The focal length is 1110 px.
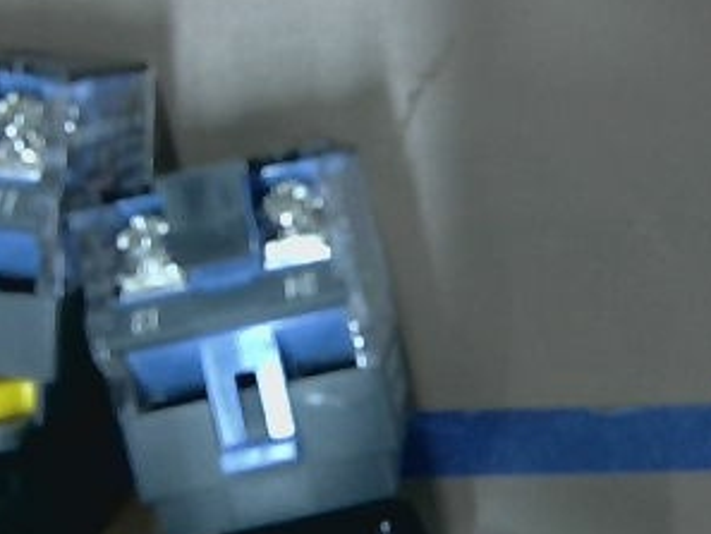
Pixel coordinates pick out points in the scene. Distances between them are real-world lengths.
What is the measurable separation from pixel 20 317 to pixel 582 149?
7.6 cm

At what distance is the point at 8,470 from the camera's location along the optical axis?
129 millimetres

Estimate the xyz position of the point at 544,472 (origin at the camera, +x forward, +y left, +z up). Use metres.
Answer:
(0.161, -0.027, -0.030)

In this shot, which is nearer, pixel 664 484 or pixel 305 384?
pixel 305 384

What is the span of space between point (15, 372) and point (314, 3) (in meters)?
0.062

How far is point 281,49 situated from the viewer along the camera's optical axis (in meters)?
0.151

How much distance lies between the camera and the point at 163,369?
125 millimetres

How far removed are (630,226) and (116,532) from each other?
8.8 centimetres

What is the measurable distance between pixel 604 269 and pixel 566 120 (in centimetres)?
2.2

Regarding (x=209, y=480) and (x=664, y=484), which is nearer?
(x=209, y=480)

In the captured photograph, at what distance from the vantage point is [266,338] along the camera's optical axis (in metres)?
0.124

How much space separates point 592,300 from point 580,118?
0.085 ft

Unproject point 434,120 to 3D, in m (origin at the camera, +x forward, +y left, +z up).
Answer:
(0.151, -0.011, 0.020)

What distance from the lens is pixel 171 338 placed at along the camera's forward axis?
0.123m

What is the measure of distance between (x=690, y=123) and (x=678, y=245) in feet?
0.056

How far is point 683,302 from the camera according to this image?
0.154 metres

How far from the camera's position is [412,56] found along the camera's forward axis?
14.9cm

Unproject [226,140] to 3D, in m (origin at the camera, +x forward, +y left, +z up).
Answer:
(0.154, 0.018, 0.018)

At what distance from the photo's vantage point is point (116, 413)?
4.97 inches

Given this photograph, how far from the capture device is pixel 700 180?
0.150 meters

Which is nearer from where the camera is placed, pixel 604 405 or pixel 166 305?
pixel 166 305
